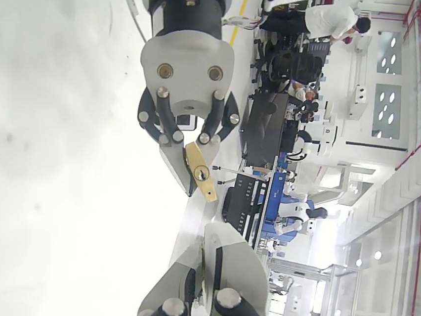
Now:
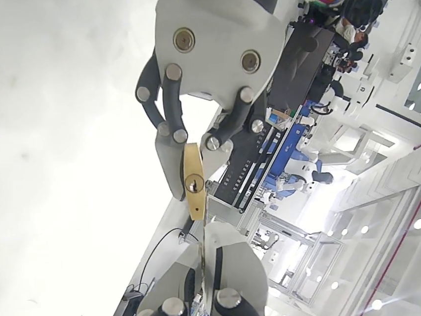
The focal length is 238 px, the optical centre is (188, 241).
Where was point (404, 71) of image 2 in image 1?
[361, 108]
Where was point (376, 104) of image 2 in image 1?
[345, 142]
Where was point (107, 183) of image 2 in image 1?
[110, 233]
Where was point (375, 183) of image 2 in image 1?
[371, 209]
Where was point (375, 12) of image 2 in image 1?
[318, 67]
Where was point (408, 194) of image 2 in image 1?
[407, 211]
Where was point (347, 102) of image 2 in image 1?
[317, 145]
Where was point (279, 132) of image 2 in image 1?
[264, 182]
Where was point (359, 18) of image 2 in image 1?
[306, 77]
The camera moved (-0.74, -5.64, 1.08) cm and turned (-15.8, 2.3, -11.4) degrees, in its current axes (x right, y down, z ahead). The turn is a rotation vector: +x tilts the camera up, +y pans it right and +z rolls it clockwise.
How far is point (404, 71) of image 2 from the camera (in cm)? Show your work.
In image 1: (361, 108)
Lens distortion: too large to triangulate
Estimated depth ≈ 456.8 cm
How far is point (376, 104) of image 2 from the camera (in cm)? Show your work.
In image 1: (345, 142)
Lens distortion: too large to triangulate
Estimated depth ≈ 510.2 cm
